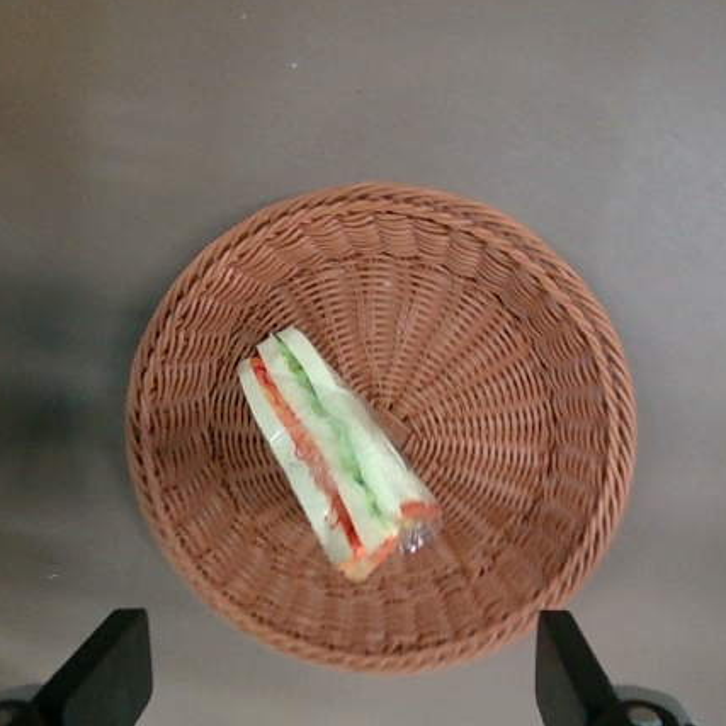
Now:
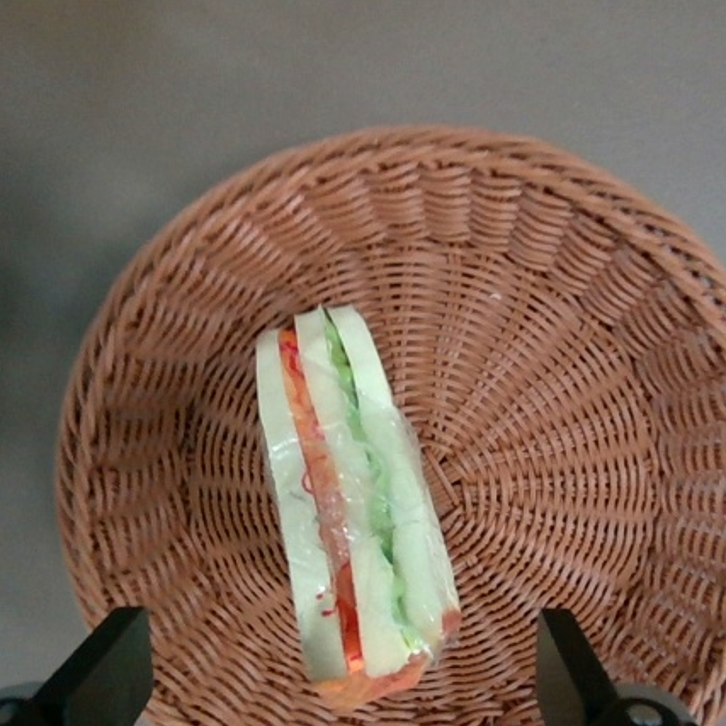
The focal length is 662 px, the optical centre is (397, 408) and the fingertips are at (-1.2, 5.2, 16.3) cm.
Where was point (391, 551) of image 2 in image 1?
[360, 478]
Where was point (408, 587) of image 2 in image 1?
[376, 495]
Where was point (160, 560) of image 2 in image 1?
[227, 536]
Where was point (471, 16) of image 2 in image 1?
[305, 91]
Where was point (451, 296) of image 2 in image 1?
[357, 295]
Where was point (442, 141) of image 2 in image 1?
[310, 204]
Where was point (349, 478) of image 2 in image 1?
[323, 442]
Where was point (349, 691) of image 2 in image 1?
[358, 566]
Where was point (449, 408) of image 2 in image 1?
[382, 371]
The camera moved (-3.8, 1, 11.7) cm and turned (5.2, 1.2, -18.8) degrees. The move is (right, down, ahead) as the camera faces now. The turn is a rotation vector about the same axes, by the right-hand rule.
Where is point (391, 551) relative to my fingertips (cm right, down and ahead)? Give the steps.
In image 1: (360, 478)
Lens distortion: small
Without the rotation = (360, 478) rotated by (-5.2, -1.2, 18.8) degrees = (315, 520)
Parallax in x = 315 - 391 = -76 px
Pixels from centre = 315 - 397 = -82 px
Depth = (focal length · move right - pixels from centre · move ahead) / parallax = (662 · (-3.8) - (-82) · 11.7) / (-76) = (-2515.6 - (-959.4)) / (-76) = -1556.2 / (-76) = 20.5 cm
Right of the camera = (x - centre x) · depth / focal length = (391 - 397) · 20.5 / 662 = -0.2 cm
Down from the camera = (y - centre y) · depth / focal length = (551 - 408) · 20.5 / 662 = 4.4 cm
Offset = (right, down, depth) - fingertips = (-0.2, 4.4, 20.5) - (-1.2, 5.2, 16.3) = (1.0, -0.8, 4.2) cm
Would the fingertips close on that exact spot? no
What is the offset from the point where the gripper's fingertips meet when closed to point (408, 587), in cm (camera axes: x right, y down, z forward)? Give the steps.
In image 1: (376, 495)
Lens distortion: small
Without the rotation = (376, 495) rotated by (-5.2, -1.2, 18.8) degrees = (325, 542)
Parallax in x = 325 - 408 = -83 px
Pixels from centre = 325 - 397 = -72 px
Depth = (focal length · move right - pixels from centre · move ahead) / parallax = (662 · (-3.8) - (-72) · 11.7) / (-83) = (-2515.6 - (-842.4)) / (-83) = -1673.2 / (-83) = 20.2 cm
Right of the camera = (x - centre x) · depth / focal length = (408 - 397) · 20.2 / 662 = 0.3 cm
Down from the camera = (y - centre y) · depth / focal length = (587 - 408) · 20.2 / 662 = 5.5 cm
Offset = (right, down, depth) - fingertips = (0.3, 5.5, 20.2) - (-1.2, 5.2, 16.3) = (1.5, 0.3, 3.9) cm
Would the fingertips close on that exact spot? no
